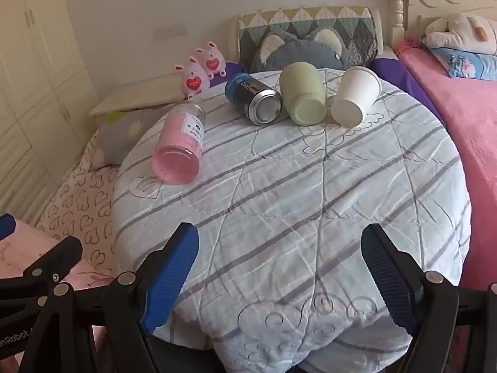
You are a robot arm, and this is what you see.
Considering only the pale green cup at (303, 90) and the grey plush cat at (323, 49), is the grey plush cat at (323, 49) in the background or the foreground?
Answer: The background
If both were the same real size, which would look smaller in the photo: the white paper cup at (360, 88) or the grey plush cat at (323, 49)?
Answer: The grey plush cat
